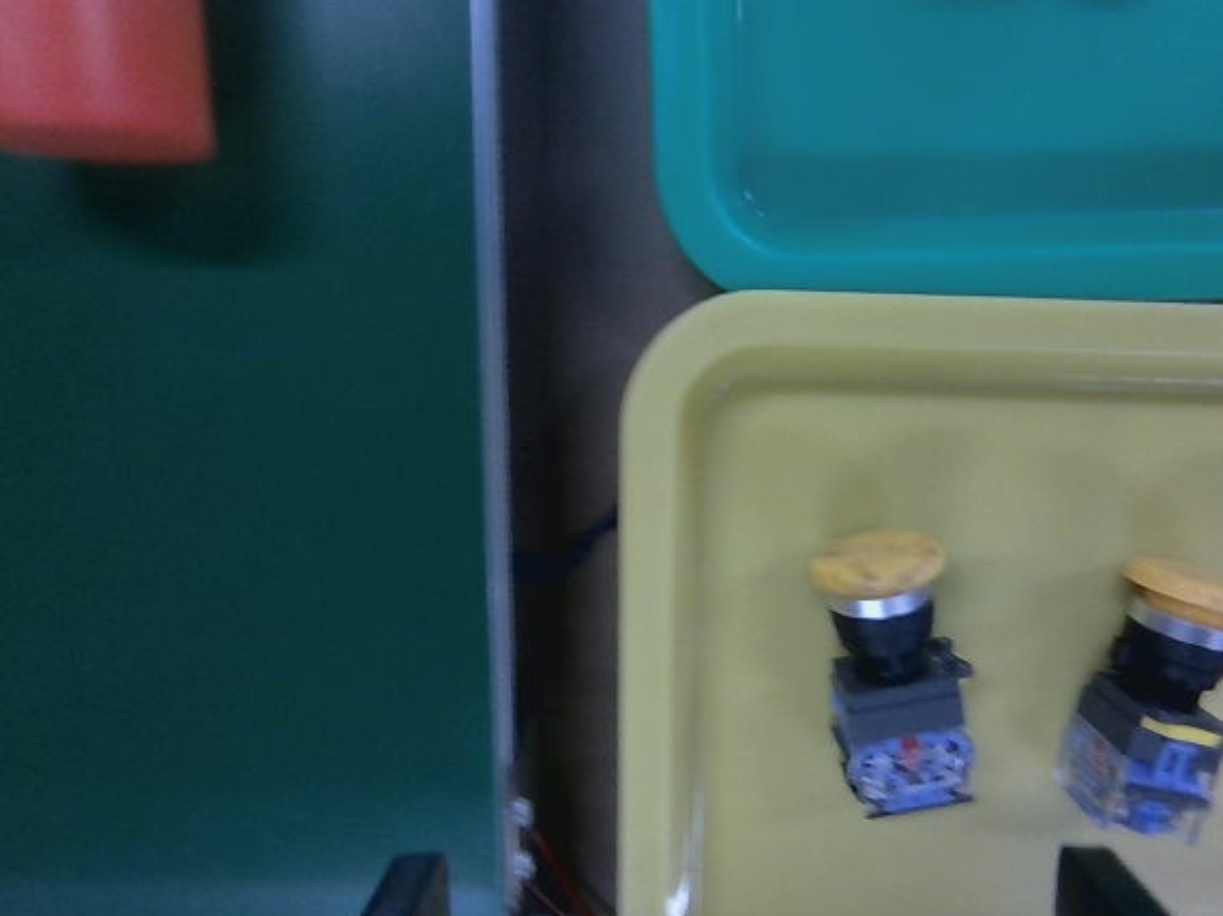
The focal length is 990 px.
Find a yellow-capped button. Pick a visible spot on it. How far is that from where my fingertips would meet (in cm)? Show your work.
Where the fingertips would meet: pixel (749, 880), depth ≈ 16.0 cm
Yellow-capped button: pixel (880, 563), depth ≈ 27.0 cm
Forward = object depth − fingertip depth = 27.0 − 16.0 = 11.0 cm
Right of the fingertips ≈ 4.3 cm
Down from the fingertips ≈ -4.5 cm
Distance = √(forward² + right² + down²) = √(11.0² + 4.3² + (-4.5)²) = 12.6 cm
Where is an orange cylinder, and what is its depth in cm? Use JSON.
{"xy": [91, 80], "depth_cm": 18.5}
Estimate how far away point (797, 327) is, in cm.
25.5
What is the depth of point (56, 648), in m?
0.226
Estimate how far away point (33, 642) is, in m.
0.226
